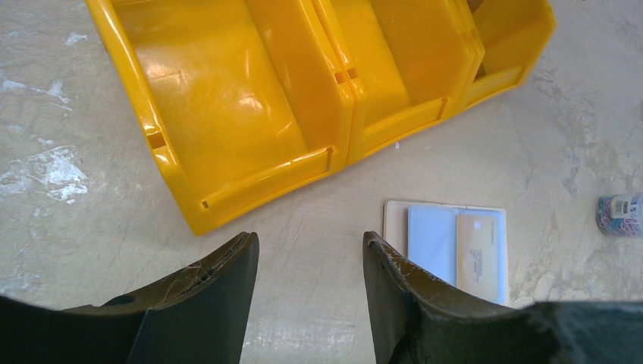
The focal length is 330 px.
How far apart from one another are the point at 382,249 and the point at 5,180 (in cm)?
23.1

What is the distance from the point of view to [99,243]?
0.21 meters

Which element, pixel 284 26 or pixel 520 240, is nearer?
pixel 284 26

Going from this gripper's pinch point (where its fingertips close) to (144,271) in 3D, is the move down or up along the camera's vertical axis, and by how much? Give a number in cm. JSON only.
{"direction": "down", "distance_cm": 3.4}

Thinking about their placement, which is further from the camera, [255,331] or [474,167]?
[474,167]

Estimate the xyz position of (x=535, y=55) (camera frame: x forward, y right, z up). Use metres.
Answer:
(0.324, 0.211, 0.130)

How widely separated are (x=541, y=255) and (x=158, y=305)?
0.43 m

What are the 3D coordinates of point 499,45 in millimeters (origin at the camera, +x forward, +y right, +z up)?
(340, 182, 148)

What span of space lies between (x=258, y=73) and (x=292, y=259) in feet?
0.50

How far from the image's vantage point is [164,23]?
0.24m

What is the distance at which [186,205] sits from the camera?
7.29 inches

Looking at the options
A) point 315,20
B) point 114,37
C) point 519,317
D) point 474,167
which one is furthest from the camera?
point 474,167

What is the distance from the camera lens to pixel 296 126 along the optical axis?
271 mm

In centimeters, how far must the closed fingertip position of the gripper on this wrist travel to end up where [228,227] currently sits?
11.7

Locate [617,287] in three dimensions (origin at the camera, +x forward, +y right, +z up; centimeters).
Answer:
(43.6, 39.4, -13.9)

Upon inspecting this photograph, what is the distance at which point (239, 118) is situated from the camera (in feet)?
0.83

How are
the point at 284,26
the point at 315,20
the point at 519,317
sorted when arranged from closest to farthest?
the point at 519,317
the point at 315,20
the point at 284,26

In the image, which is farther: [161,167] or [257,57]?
[257,57]

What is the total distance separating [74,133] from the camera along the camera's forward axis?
8.33 inches

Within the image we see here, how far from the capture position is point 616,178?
1.506 feet

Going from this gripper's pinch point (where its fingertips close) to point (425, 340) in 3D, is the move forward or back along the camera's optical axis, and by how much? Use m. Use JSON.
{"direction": "back", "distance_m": 0.088}

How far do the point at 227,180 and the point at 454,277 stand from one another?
0.23 m

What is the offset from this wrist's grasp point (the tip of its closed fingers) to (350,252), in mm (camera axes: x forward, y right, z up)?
(135, 29, -33)

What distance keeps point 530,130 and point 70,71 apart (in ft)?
1.50

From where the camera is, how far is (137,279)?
8.60 inches

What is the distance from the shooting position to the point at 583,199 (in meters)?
0.42

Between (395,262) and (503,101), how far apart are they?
35.4 centimetres
